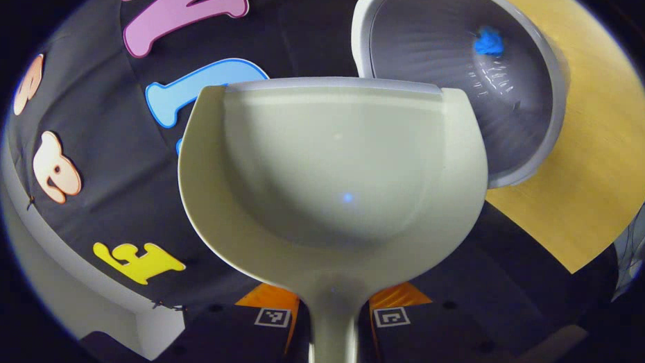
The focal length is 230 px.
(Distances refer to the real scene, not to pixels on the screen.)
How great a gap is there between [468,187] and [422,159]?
0.146 ft

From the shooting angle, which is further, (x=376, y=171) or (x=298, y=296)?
(x=376, y=171)

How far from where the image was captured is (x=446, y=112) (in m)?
0.153

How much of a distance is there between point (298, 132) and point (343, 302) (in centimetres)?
13.5

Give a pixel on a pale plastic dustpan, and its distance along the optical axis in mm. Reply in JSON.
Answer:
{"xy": [331, 169], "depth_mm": 165}

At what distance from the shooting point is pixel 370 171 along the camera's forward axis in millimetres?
163

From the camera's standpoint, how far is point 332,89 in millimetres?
155

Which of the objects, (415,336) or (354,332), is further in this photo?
(354,332)

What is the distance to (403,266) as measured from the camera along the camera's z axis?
0.124 meters

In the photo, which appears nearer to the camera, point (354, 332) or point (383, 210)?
point (354, 332)

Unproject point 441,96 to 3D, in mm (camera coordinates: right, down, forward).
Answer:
(97, -79, 151)

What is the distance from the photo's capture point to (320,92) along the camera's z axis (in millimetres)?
157

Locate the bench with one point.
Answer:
(602, 134)

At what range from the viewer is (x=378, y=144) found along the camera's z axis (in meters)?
0.161

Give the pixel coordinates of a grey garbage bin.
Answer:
(532,155)

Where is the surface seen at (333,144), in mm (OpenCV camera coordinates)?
(8, -31, 163)

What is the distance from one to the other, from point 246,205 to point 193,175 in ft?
0.163

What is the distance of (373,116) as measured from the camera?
0.520ft

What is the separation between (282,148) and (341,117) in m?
0.052

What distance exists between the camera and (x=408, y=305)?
0.087m
